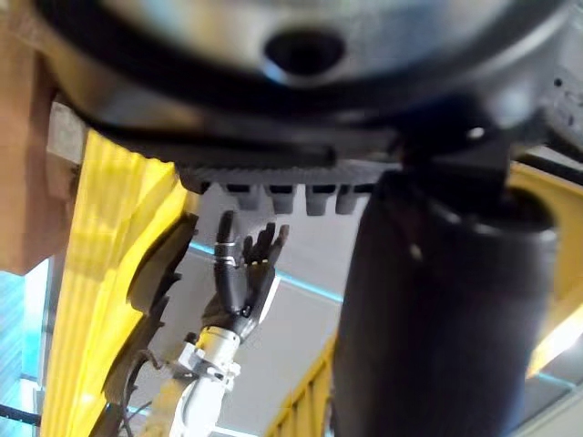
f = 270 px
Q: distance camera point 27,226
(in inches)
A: 19.7
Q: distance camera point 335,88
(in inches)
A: 1.8
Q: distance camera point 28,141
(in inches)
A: 17.2
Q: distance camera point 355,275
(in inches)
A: 2.4
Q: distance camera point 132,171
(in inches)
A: 11.4
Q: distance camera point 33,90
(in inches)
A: 15.9
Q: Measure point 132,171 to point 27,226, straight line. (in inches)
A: 15.7
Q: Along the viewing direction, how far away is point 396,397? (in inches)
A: 2.1
